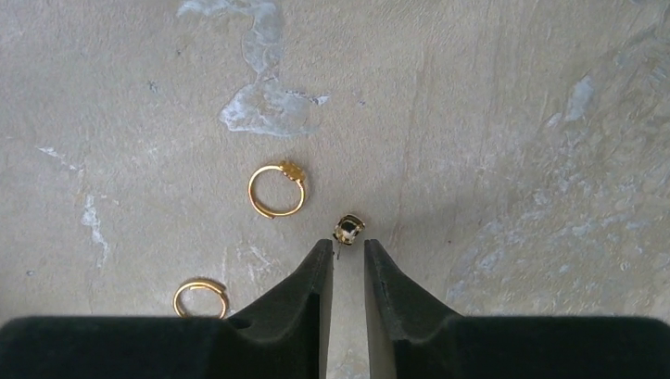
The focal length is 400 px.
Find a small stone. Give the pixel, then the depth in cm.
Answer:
(349, 229), 15.6 cm

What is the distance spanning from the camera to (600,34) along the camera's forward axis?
0.14 m

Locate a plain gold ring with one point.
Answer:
(201,299)

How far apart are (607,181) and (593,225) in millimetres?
19

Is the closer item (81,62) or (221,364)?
(221,364)

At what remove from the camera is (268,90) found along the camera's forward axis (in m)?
0.14

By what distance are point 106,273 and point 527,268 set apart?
0.17m

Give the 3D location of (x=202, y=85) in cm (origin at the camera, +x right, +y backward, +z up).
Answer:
(-4.6, -14.2, 3.6)

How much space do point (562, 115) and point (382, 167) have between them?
7.0 centimetres

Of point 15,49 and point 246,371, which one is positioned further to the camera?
point 15,49

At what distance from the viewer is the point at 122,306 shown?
16.8 centimetres

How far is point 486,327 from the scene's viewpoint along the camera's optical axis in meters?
0.03

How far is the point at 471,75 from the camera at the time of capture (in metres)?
0.14

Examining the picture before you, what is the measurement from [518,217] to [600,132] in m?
0.04

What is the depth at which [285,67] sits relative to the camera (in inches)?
5.55

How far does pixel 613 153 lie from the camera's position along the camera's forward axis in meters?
0.15

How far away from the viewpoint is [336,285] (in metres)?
0.17

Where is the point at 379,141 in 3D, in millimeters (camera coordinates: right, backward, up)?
(16, -148, 18)

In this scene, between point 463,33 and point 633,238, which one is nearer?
point 463,33
